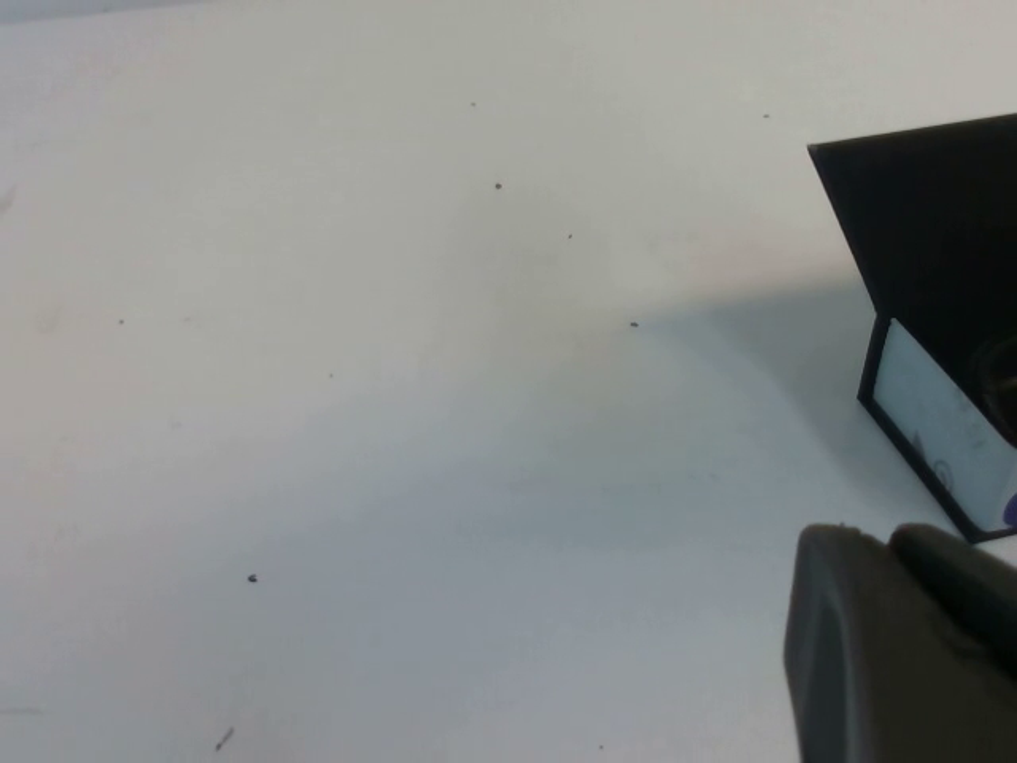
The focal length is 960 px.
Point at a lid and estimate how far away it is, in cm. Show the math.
Location: (924, 199)
Endpoints: (913, 131), (950, 373)
Apparent size = √((950 - 913)² + (373 - 131)²) = 245 px
Actual size ≈ 7.7 cm
Distance from the camera = focal length · actual size / apparent size = 960 · 7.7 / 245 = 30.2 cm
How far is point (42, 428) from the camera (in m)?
0.387
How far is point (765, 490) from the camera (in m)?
0.321
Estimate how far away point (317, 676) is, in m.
0.288
